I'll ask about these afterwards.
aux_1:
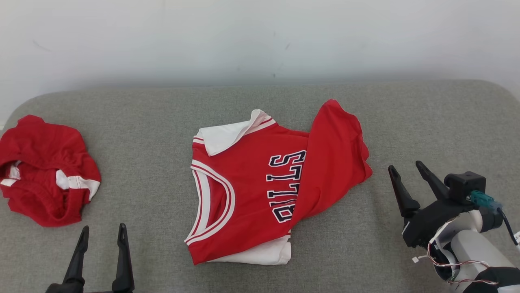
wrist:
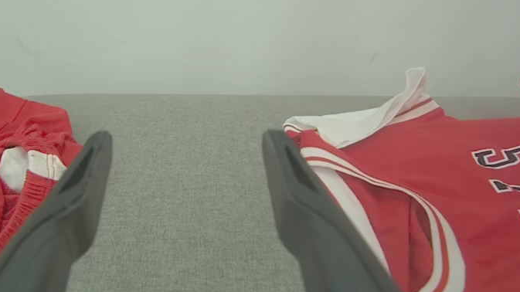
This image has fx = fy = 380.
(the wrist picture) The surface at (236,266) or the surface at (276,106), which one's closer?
surface at (236,266)
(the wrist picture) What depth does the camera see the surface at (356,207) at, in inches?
11.1
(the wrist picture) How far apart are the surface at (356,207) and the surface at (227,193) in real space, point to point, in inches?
3.6
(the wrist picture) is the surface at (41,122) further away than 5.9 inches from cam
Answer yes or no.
Yes.
